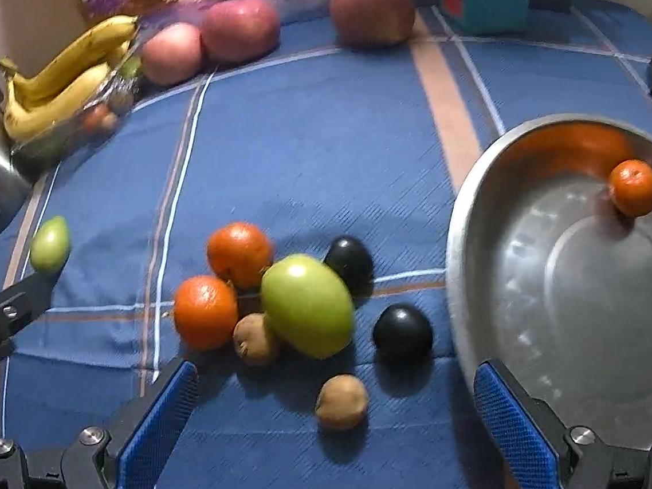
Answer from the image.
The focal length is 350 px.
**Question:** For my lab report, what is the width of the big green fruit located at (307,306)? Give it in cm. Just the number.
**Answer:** 5.1

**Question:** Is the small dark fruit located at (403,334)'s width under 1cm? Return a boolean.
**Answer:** False

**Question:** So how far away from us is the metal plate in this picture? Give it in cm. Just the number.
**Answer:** 17.1

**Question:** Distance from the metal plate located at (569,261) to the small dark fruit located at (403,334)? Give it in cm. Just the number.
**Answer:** 11.2

